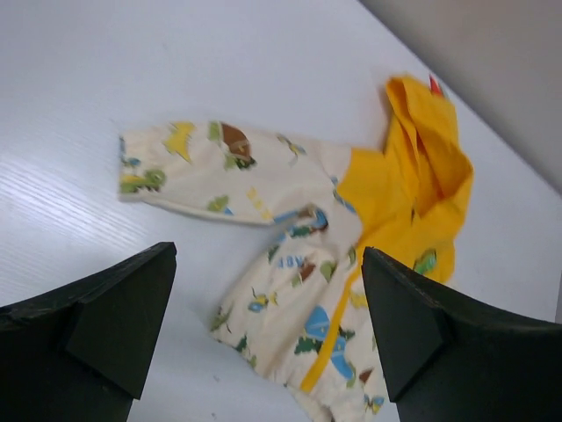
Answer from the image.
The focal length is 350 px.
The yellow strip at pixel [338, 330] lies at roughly 426 millimeters from the camera.
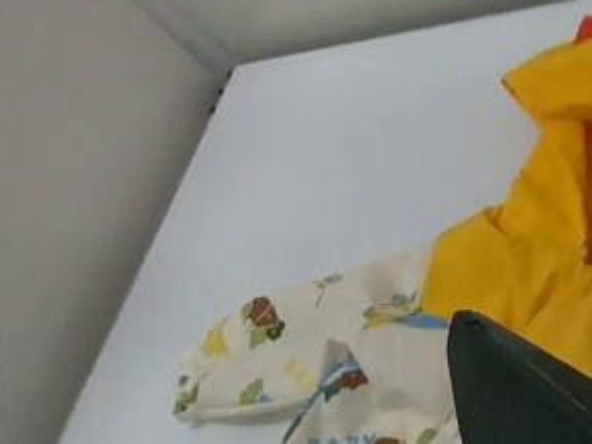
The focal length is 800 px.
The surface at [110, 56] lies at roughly 1005 millimeters from the camera.
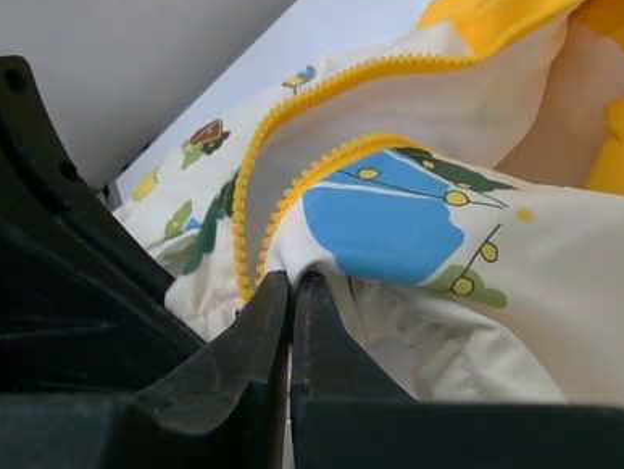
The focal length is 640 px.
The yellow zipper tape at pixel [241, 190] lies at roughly 184 millimeters from the camera.
